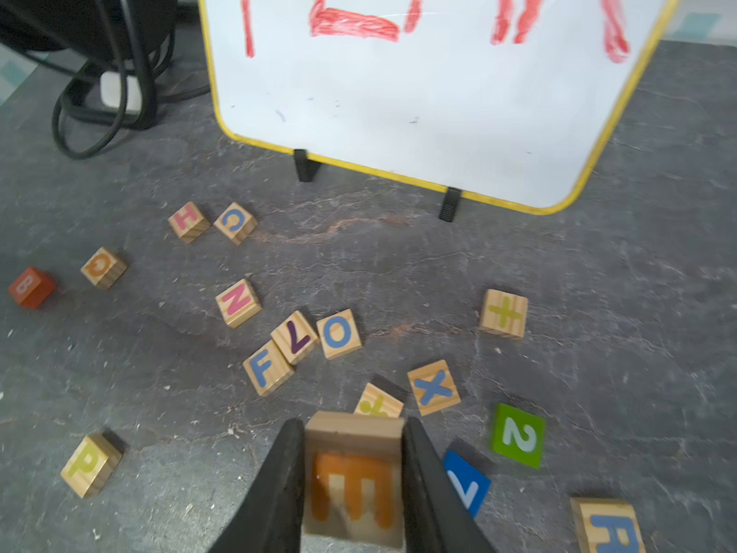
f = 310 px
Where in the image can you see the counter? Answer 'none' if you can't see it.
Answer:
(637,358)
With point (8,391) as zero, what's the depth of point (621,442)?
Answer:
-2.3 inches.
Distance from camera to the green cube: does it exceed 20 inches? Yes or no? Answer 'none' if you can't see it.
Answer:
No.
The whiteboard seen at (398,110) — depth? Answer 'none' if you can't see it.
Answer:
10.2 inches.
